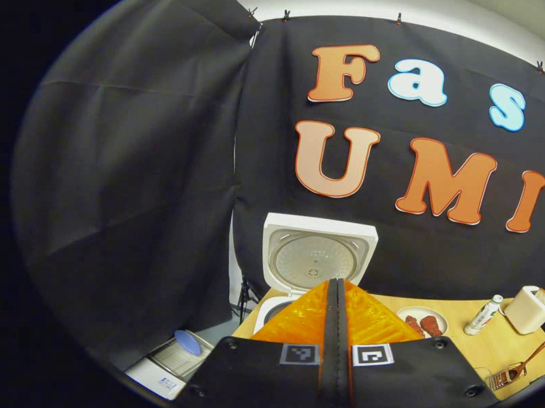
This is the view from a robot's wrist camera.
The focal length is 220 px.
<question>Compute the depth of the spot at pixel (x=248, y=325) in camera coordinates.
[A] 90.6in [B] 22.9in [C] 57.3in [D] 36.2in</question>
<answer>[B]</answer>
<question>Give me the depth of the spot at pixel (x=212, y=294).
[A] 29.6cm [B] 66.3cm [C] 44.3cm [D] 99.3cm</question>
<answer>[D]</answer>
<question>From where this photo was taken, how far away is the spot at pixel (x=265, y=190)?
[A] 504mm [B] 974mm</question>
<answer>[B]</answer>
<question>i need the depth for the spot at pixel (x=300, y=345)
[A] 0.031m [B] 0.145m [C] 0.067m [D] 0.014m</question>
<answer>[C]</answer>
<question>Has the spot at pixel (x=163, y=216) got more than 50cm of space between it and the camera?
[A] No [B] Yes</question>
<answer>[B]</answer>
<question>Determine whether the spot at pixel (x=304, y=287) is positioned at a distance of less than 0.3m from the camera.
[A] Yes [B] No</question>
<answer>[B]</answer>
